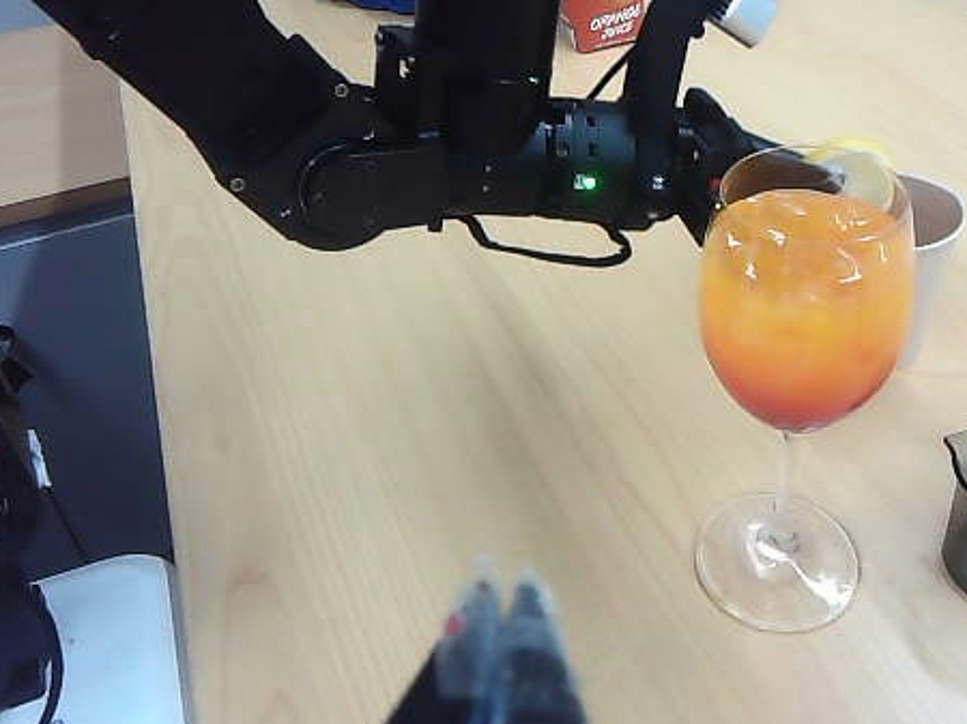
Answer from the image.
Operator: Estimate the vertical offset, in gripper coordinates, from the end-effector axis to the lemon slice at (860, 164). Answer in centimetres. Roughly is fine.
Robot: down by 8
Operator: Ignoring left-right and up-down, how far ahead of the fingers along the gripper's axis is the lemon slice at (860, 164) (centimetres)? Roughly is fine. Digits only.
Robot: 25
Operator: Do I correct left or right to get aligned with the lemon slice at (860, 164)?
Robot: right
